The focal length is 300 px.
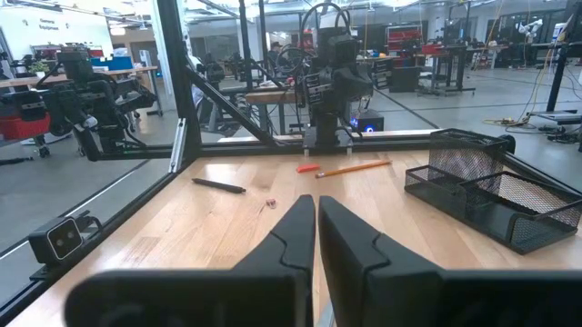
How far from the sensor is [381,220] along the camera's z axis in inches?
17.63

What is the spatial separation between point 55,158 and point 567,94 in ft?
21.446

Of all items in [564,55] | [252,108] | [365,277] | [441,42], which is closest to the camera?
[365,277]

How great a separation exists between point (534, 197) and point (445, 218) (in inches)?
5.74

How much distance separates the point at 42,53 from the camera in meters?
3.885

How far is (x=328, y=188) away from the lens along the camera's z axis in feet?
1.850

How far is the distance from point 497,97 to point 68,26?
6.480 meters

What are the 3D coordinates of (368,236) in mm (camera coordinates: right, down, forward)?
(19, 18, 72)

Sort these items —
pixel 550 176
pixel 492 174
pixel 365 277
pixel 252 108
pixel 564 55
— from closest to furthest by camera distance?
pixel 365 277
pixel 492 174
pixel 550 176
pixel 252 108
pixel 564 55

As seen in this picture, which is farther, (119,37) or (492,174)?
(119,37)

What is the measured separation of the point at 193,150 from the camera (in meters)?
0.793

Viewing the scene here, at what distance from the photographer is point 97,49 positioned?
14.438ft

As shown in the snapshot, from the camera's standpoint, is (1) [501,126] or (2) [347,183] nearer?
(2) [347,183]

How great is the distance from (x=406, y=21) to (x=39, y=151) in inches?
210.76

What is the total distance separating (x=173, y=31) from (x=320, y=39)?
351 millimetres

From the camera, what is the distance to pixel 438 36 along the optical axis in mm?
4497

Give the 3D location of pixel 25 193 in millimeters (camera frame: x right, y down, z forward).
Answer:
(-2459, 287, 2724)

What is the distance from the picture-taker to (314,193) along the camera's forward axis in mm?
547

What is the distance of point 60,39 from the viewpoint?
4212mm

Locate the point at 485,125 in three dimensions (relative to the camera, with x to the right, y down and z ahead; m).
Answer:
(2.324, -0.444, 3.506)

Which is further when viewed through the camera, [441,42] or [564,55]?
[441,42]

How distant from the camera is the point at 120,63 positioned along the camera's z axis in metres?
3.843

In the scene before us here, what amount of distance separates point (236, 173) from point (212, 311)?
0.649m
